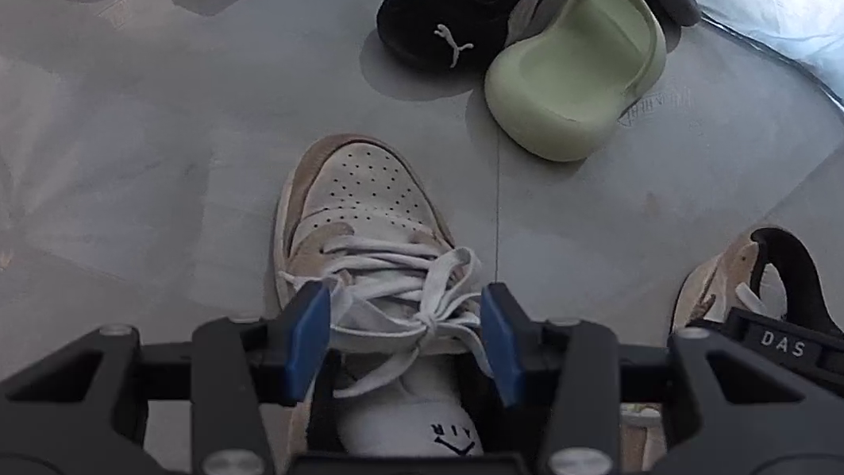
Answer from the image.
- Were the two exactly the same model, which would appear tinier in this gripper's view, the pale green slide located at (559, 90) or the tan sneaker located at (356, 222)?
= the pale green slide
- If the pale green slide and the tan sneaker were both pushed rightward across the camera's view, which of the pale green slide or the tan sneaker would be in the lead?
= the pale green slide
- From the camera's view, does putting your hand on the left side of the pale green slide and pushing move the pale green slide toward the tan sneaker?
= no
